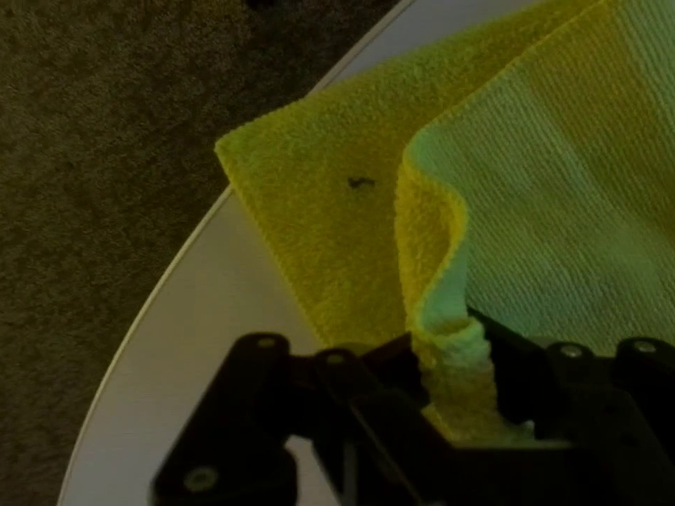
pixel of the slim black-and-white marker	slim black-and-white marker not visible
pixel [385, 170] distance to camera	19 cm
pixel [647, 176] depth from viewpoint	17 cm
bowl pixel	not in this picture
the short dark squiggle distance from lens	19 cm
